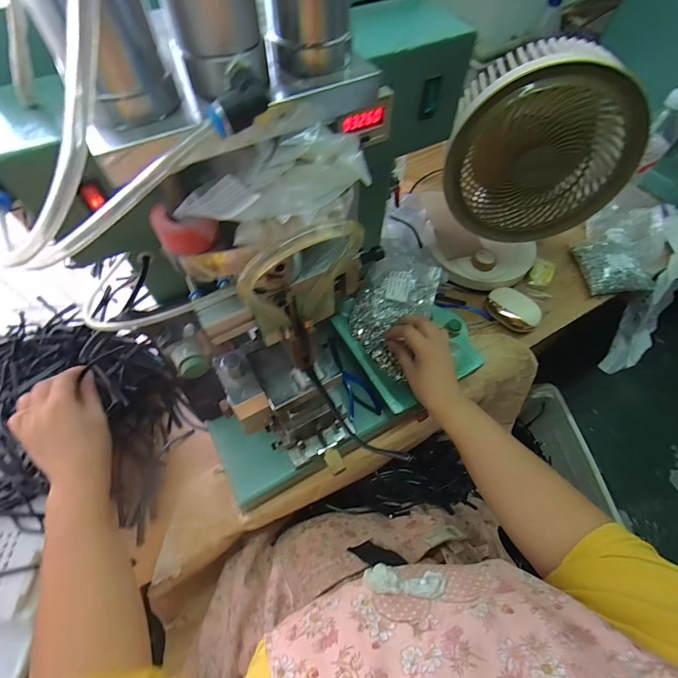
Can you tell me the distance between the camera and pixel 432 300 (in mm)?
536

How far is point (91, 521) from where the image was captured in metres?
0.35

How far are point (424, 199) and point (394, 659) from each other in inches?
25.81

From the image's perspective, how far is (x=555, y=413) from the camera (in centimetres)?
103.6

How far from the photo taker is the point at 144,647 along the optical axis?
33.6 centimetres

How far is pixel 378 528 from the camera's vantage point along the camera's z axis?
50.2 cm

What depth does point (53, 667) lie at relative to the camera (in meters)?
0.29

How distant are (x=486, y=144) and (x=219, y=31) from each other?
16.55 inches

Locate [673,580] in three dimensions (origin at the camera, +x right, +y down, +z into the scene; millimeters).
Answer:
(256, 185, 280)

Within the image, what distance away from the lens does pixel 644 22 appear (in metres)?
0.70

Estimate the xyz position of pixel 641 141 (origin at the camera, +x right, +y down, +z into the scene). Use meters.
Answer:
(0.343, -0.224, 0.414)

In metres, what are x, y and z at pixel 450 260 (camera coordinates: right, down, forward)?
(0.189, -0.133, 0.622)

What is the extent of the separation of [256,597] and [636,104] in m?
0.70

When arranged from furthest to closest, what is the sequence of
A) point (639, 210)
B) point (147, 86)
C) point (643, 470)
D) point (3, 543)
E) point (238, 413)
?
point (643, 470) > point (639, 210) > point (3, 543) > point (238, 413) > point (147, 86)

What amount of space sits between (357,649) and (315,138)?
12.20 inches

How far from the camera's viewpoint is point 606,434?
4.236ft

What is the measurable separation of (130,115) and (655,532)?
1.63 meters

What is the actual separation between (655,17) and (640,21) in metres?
0.03

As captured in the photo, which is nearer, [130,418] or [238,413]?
[238,413]

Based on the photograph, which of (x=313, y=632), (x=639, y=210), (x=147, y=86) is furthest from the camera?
(x=639, y=210)

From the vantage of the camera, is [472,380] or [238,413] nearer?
[238,413]

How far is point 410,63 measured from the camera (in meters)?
0.26

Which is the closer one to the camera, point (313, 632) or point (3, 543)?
point (313, 632)
